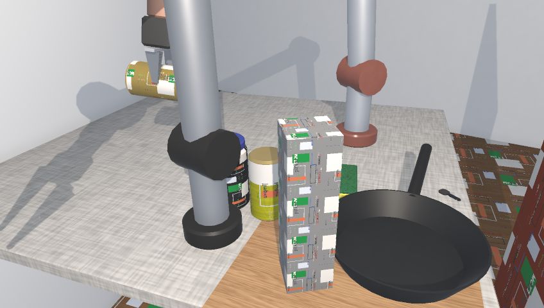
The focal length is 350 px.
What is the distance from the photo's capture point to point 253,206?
2.083 feet

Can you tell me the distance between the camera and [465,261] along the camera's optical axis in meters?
0.524

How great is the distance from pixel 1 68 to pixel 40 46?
122mm

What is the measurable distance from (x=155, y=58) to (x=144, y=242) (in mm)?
319

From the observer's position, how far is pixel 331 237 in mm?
454

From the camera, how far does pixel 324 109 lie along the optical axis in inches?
47.20

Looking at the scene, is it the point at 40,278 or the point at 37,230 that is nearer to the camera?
the point at 37,230

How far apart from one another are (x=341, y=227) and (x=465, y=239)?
190 millimetres

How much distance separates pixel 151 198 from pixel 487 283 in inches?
23.59

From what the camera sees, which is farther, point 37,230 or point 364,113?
point 364,113

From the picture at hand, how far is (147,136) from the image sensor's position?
3.325 feet

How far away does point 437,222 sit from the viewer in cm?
59.5

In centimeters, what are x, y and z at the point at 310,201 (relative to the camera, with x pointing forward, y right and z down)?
(42.5, 4.7, 5.8)

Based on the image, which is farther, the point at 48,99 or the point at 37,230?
the point at 48,99

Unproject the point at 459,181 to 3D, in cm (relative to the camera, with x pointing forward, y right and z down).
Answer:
(75.1, 40.0, 6.0)

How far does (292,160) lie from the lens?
39.7 cm

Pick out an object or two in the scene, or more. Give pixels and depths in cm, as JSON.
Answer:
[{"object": "pan", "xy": [409, 242], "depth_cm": 57.0}, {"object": "box", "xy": [308, 201], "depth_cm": 42.4}, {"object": "can", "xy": [263, 183], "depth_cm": 59.7}]

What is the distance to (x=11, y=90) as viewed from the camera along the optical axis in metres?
0.879
